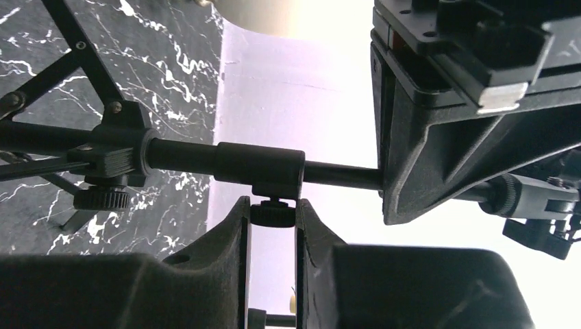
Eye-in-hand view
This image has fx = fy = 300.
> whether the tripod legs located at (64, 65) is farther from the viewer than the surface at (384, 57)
Yes.
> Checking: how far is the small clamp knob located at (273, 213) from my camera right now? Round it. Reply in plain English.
Looks like 12 centimeters.
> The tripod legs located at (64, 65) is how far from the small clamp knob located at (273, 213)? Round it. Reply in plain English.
Somewhere around 12 centimeters.
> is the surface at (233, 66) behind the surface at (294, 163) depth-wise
Yes.
